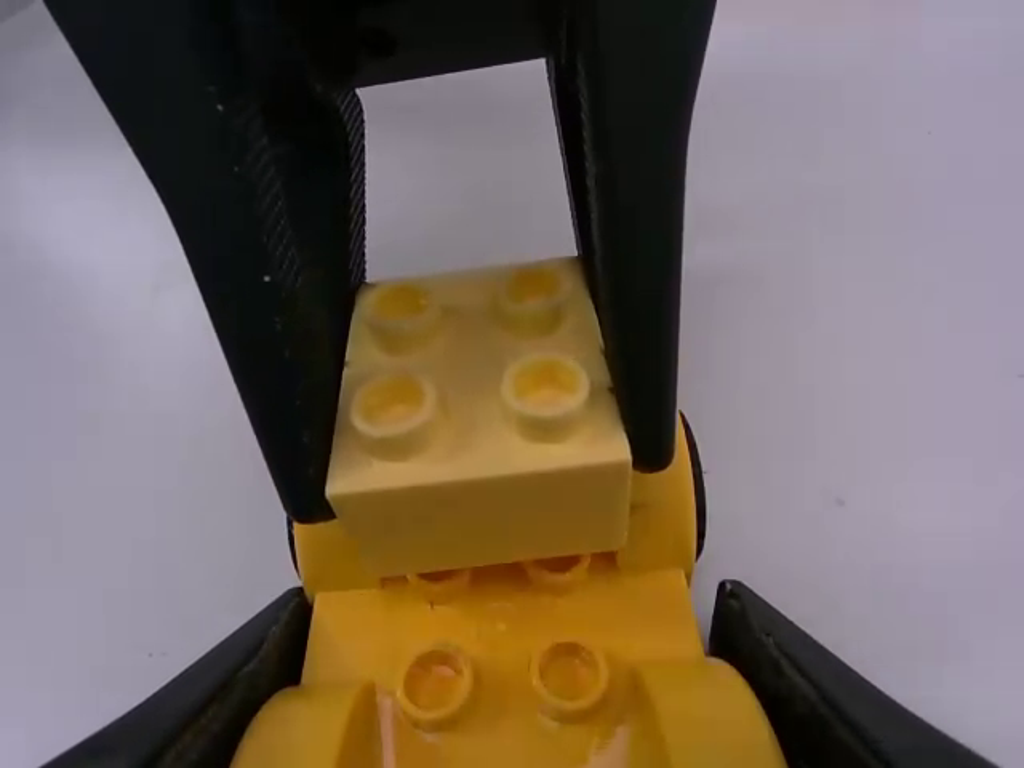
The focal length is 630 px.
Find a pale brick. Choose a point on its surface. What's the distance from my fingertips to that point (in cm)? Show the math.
Where the fingertips would meet: pixel (518, 621), depth ~ 9.5 cm
Pale brick: pixel (484, 408), depth ~ 7.5 cm
Forward = object depth - fingertip depth = 7.5 - 9.5 = -2.0 cm
Right of the fingertips ~ -0.4 cm
Down from the fingertips ~ -3.3 cm
Straight-line distance = sqrt(forward**2 + right**2 + down**2) = sqrt((-2.0)**2 + (-0.4)**2 + (-3.3)**2) = 3.9 cm
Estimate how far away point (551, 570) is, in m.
0.08
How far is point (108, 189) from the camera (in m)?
0.21
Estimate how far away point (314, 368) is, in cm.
7.0
